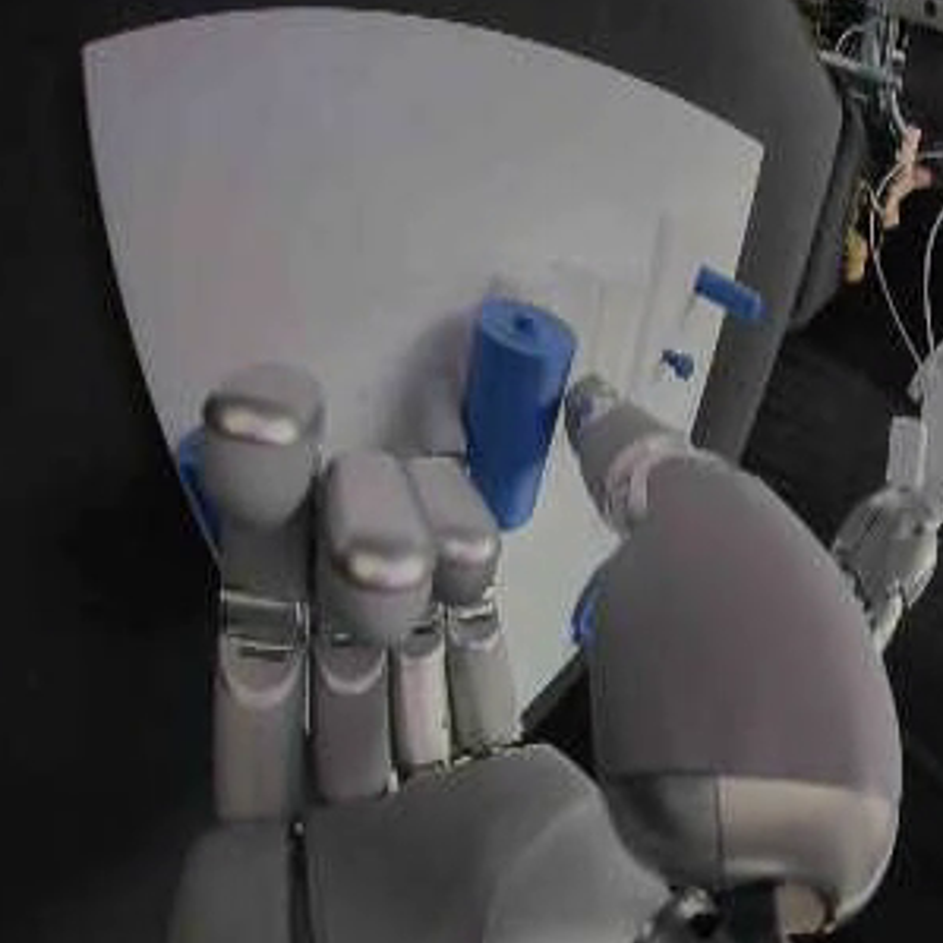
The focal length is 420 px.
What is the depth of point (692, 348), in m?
0.297
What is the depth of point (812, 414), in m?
1.702
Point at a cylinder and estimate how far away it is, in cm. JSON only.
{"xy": [515, 392], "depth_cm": 12.4}
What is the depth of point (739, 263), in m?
0.316
